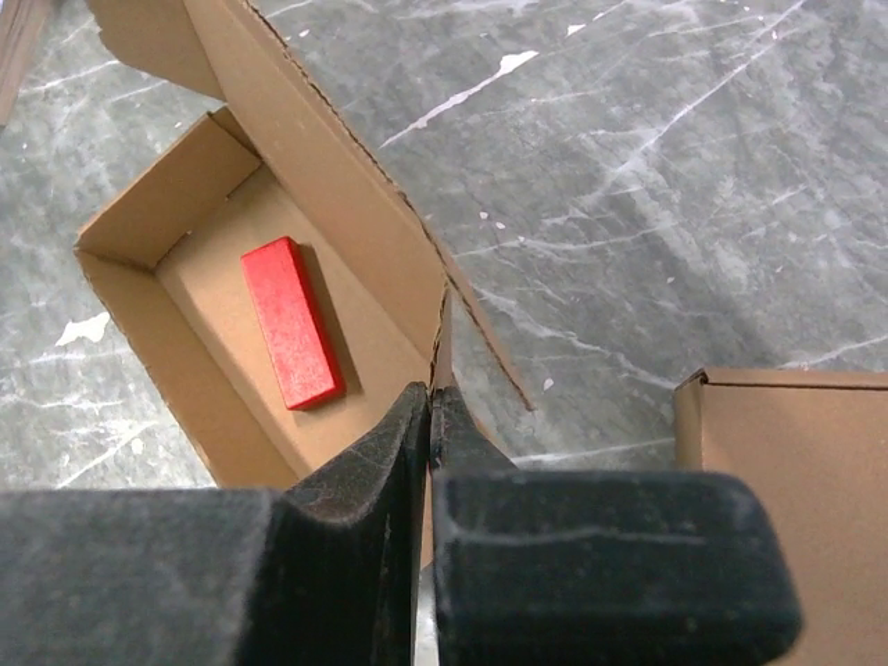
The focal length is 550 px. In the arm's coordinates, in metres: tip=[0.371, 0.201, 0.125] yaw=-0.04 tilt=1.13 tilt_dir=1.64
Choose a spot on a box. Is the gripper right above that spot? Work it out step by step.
Box: pixel (799, 433)
Where the gripper would land: (501, 420)
Offset right in the image: about 0.106 m
Offset up in the image: about -0.010 m
Image right, in the arm's axes = (cos(yaw), sin(yaw)) = (cos(-0.04), sin(-0.04)) = (0.999, -0.040)
Image up, in the arm's axes = (-sin(yaw), cos(yaw)) = (0.040, 0.999)
Move = offset right * image right + offset up * image up = 0.106 * (0.999, -0.040) + (-0.010) * (0.040, 0.999) = (0.105, -0.014) m
Goal = tip + move = (0.371, 0.201) + (0.105, -0.014) = (0.476, 0.187) m
Distance to move = sqrt(0.105^2 + (-0.014)^2) = 0.106 m
Lined up (within 0.02 m)? 0.106 >= 0.02, so no
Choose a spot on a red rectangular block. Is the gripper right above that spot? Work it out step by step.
Red rectangular block: pixel (303, 360)
Where the gripper would land: (501, 420)
Offset right in the image: about -0.095 m
Offset up in the image: about 0.029 m
Image right, in the arm's axes = (cos(yaw), sin(yaw)) = (cos(-0.04), sin(-0.04)) = (0.999, -0.040)
Image up, in the arm's axes = (-sin(yaw), cos(yaw)) = (0.040, 0.999)
Move = offset right * image right + offset up * image up = -0.095 * (0.999, -0.040) + 0.029 * (0.040, 0.999) = (-0.094, 0.033) m
Goal = tip + move = (0.371, 0.201) + (-0.094, 0.033) = (0.277, 0.234) m
Distance to move = sqrt((-0.094)^2 + 0.033^2) = 0.100 m
Lined up (within 0.02 m)? 0.100 >= 0.02, so no
